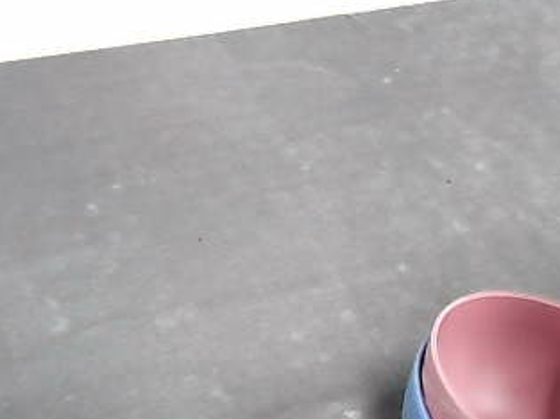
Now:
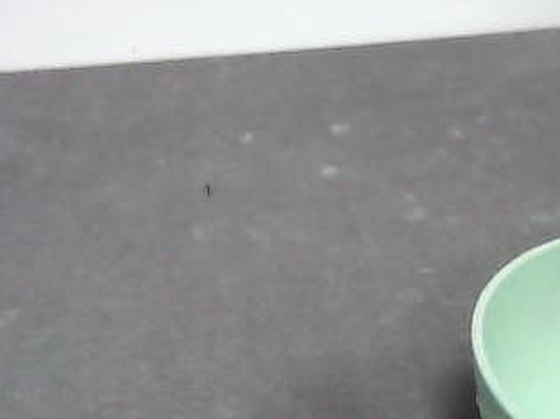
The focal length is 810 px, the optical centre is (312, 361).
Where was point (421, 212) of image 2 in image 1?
[64, 323]
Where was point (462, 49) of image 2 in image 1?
[95, 73]
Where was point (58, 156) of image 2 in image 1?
out of view
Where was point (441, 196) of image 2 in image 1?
[80, 299]
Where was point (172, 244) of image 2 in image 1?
out of view
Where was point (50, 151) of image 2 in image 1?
out of view
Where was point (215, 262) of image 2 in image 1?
out of view
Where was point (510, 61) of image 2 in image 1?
[141, 95]
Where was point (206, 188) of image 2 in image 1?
out of view
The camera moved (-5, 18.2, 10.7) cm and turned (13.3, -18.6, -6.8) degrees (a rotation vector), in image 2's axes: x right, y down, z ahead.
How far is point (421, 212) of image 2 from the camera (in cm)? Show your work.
Match in image 1: (64, 323)
Lens distortion: small
With the camera's turn undone = (64, 323) rotated by (-13.3, 18.6, 6.8) degrees = (328, 499)
Disparity in y = 499 − 212 = 287 px
Pixels from centre = 499 − 361 = 138 px
Depth = (focal length × move down − pixels from centre × move ahead) / disparity = (810 × 18.2 − 138 × 10.7) / 287 = (14742 − 1476.6) / 287 = 13265.4 / 287 = 46.2 cm
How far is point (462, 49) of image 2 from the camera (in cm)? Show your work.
Match in image 1: (95, 73)
Lens distortion: small
With the camera's turn undone = (95, 73) rotated by (-13.3, 18.6, 6.8) degrees = (390, 271)
Disparity in y = 271 − 49 = 222 px
Pixels from centre = 271 − 361 = -90 px
Depth = (focal length × move down − pixels from centre × move ahead) / disparity = (810 × 18.2 − (-90) × 10.7) / 222 = (14742 − (-963)) / 222 = 15705 / 222 = 70.7 cm
